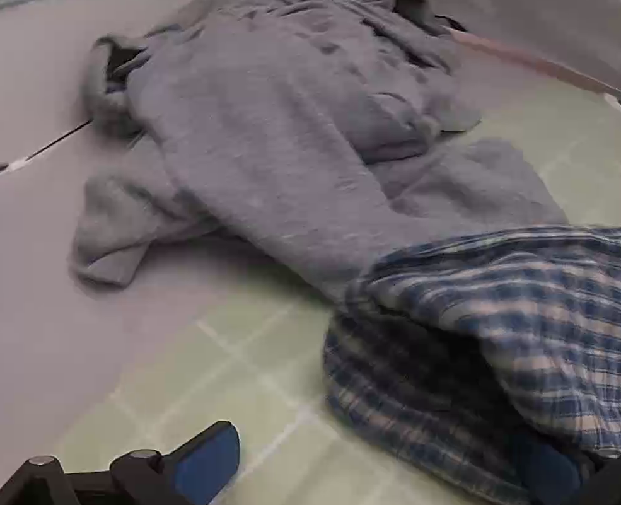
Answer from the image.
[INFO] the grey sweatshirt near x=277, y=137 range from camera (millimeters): 205
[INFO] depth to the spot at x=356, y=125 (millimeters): 208
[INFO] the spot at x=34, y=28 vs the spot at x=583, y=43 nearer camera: spot at x=34, y=28
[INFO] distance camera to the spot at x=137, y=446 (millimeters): 154
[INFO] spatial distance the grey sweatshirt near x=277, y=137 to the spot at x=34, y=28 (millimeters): 224
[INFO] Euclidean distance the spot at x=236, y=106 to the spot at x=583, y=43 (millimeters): 315
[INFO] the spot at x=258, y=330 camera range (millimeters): 188
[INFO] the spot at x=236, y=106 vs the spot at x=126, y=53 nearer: spot at x=236, y=106
